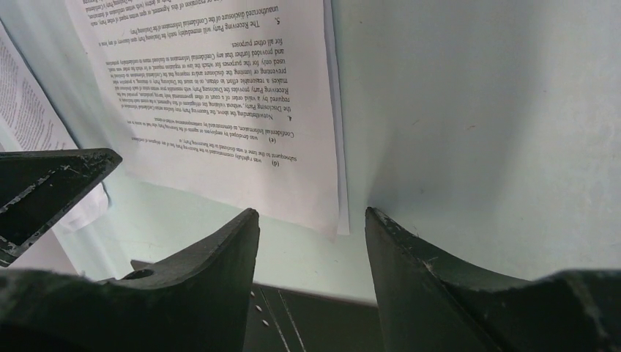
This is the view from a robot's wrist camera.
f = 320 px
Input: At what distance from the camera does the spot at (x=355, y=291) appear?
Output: ~18 cm.
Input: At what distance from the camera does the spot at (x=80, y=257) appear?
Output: ~53 cm.
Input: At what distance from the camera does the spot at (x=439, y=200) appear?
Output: ~13 cm.
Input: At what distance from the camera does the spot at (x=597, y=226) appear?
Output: ~10 cm.
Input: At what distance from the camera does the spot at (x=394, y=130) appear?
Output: ~13 cm.
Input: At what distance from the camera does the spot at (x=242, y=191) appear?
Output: ~20 cm.
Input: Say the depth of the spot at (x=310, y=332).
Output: ~22 cm.
